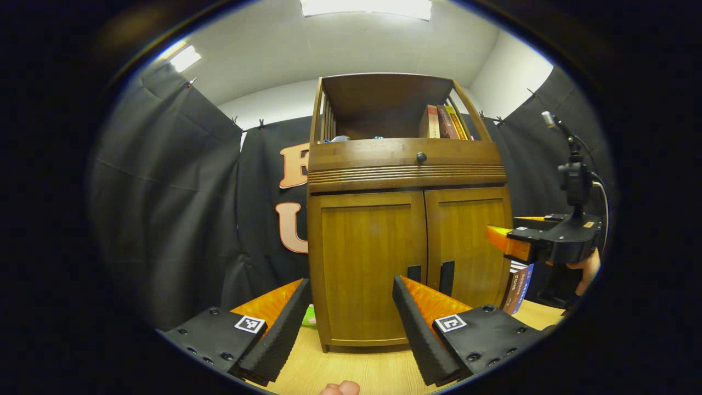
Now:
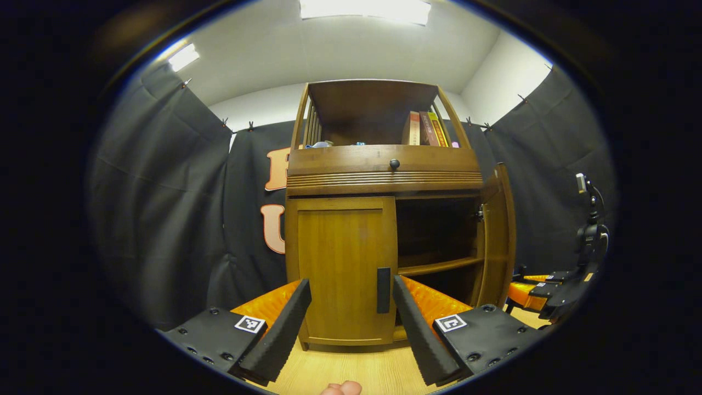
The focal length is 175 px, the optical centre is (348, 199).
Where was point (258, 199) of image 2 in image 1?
[272, 197]
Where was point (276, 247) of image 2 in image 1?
[293, 246]
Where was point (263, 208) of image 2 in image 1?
[278, 207]
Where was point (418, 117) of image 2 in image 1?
[436, 111]
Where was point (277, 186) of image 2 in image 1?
[292, 183]
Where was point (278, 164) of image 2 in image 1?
[292, 161]
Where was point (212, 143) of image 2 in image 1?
[222, 142]
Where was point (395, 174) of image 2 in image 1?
[421, 168]
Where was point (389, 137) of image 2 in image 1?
[406, 131]
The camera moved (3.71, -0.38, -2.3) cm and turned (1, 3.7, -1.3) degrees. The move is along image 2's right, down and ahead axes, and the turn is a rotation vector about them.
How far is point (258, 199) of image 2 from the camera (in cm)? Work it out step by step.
In image 1: (272, 197)
Lens distortion: too large to triangulate
Depth by eye ≈ 98.6 cm
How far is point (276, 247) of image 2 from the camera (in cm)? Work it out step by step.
In image 1: (293, 246)
Lens distortion: too large to triangulate
Depth by eye ≈ 89.8 cm
